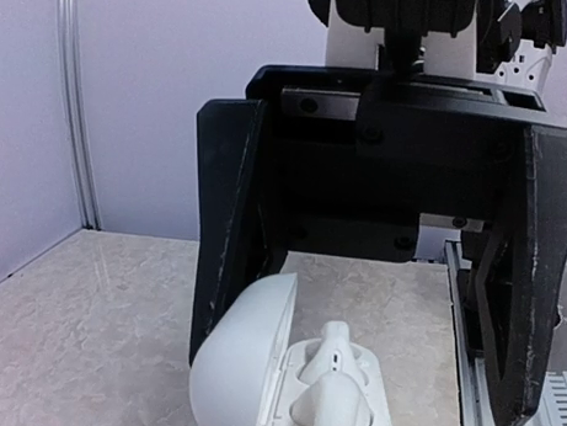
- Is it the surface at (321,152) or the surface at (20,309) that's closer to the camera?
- The surface at (321,152), by the look of it.
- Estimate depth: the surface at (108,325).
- Approximately 523mm.
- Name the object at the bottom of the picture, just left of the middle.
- It is an open white charging case with wireless earbuds in it.
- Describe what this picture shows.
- A black two-fingered robot gripper is positioned over an open white earbud case on a beige marbled surface, with pale walls behind.
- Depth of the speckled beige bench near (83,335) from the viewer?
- 499mm.
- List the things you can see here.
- A black gripper, part of a robot arm, white earbuds, their open case, a beige marbled surface, pale walls and a metal rail are in view.
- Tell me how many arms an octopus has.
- An octopus has eight arms.
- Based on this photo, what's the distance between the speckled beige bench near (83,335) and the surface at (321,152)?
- That's roughly 480mm.
